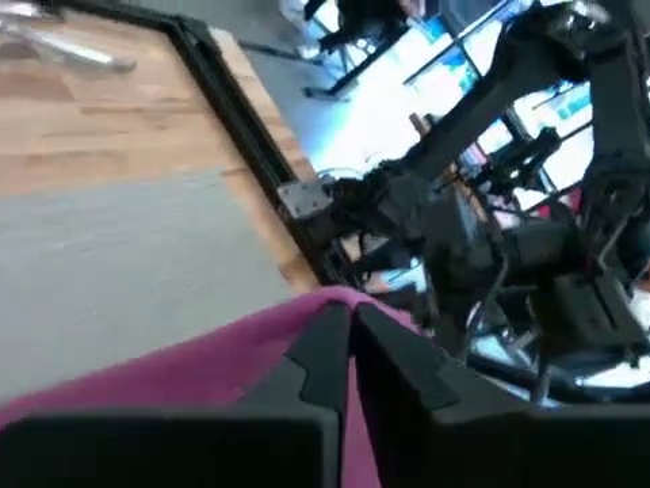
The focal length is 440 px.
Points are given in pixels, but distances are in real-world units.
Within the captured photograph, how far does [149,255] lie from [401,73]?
3.12 metres

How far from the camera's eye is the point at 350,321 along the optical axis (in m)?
0.09

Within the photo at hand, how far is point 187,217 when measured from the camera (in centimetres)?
48.4

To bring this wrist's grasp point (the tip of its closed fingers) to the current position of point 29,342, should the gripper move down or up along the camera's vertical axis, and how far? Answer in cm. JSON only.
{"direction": "down", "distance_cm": 4.9}

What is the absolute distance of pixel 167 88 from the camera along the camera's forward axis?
1.871ft

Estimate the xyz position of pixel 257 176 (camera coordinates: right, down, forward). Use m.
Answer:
(-0.096, -0.096, 0.628)

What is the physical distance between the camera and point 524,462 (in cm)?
3.7

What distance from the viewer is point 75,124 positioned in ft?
1.40

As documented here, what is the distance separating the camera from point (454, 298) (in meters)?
0.37

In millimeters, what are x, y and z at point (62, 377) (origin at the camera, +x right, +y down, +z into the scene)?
(-187, 95, 307)

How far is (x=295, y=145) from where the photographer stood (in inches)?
29.81

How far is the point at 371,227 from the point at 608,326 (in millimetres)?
293

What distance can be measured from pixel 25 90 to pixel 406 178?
0.41m

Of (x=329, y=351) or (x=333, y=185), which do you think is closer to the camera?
(x=329, y=351)

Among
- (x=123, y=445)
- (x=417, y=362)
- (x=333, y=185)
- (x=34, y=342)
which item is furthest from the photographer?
(x=333, y=185)

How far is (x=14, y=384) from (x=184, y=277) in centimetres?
17.9

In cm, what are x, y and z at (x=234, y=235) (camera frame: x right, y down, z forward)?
(-10.9, -1.1, 53.1)

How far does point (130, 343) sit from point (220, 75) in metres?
0.47

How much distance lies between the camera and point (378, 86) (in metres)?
3.27

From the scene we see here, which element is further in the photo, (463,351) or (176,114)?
(176,114)

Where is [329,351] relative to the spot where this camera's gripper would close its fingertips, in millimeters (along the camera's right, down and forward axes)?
(-7, -2, -35)

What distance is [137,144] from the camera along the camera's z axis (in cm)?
47.9

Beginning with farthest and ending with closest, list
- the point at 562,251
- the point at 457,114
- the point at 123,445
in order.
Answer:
the point at 457,114 > the point at 562,251 > the point at 123,445

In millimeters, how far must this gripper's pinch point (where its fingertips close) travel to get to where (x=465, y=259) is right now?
272

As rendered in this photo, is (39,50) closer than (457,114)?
Yes

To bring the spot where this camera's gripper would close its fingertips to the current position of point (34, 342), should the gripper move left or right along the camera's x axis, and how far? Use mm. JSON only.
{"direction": "left", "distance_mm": 214}

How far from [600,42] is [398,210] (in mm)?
267
